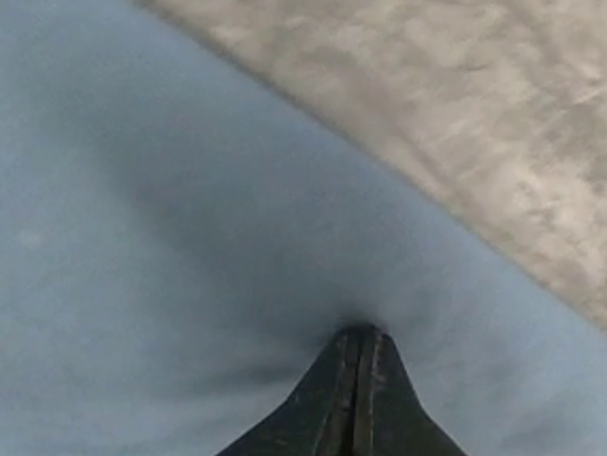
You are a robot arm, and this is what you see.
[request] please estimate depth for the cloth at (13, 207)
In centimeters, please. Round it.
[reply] 12 centimeters
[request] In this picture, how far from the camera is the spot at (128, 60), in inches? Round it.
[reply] 5 inches
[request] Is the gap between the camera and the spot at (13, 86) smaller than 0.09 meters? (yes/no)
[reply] No
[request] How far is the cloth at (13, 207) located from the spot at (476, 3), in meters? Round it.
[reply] 0.07 meters
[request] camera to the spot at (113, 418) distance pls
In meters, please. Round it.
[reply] 0.14 meters
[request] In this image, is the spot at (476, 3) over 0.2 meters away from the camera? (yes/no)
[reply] No
